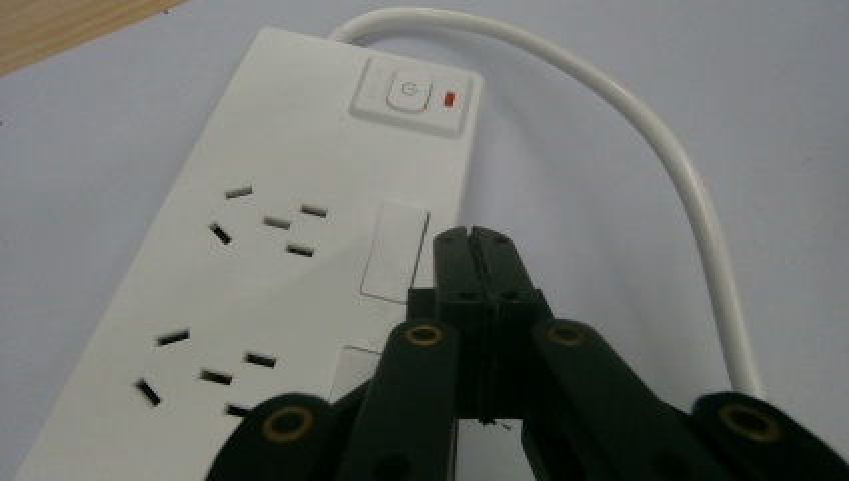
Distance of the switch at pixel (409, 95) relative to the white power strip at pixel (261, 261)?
73 millimetres.
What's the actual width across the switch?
12 millimetres.
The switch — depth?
147 millimetres.
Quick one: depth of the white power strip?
120 millimetres.
